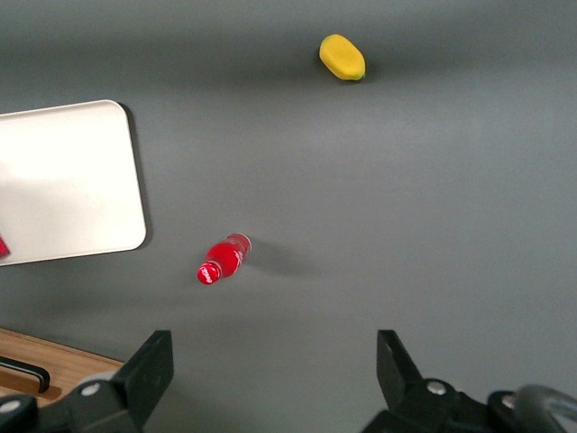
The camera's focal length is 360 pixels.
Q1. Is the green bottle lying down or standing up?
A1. The bottle is red rather than green, and it is lying down.

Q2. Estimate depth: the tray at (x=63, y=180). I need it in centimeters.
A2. About 62.7 cm.

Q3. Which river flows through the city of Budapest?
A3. The Danube flows through Budapest.

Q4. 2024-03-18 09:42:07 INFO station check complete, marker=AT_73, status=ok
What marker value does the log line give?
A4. AT_73

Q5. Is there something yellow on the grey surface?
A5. Yes, there is.

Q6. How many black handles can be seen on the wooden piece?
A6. There is one black handle on the wooden piece.

